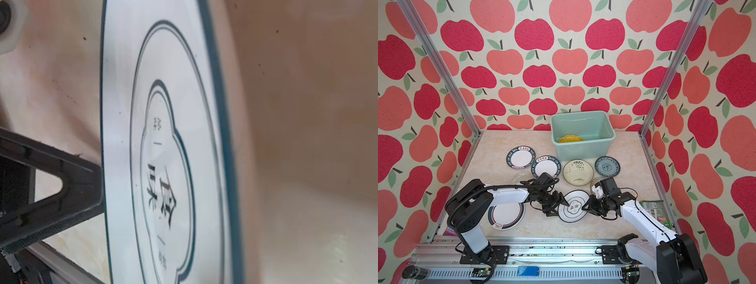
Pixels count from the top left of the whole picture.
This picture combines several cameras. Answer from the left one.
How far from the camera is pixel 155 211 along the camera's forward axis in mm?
135

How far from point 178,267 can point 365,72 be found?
0.268 ft

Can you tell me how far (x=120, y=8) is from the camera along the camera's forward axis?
0.467 ft

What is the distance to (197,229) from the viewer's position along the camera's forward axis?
10.2 cm

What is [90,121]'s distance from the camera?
0.734 feet

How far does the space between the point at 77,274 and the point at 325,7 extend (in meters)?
0.333

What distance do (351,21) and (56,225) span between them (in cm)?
17.6

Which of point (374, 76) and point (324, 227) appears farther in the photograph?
point (324, 227)

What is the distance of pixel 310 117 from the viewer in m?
0.116

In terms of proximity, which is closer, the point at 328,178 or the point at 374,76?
the point at 374,76

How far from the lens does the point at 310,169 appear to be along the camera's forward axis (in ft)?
0.405

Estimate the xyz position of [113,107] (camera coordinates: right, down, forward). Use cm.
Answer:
(-3.6, -1.6, 17.1)

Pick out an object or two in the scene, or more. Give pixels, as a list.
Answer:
- emblem plate [164,6]

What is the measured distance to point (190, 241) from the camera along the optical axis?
0.106 meters

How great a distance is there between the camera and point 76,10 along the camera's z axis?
0.195 meters

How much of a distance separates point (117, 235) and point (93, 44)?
3.83 inches

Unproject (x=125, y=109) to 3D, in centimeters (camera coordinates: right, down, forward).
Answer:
(-2.8, -1.4, 15.8)
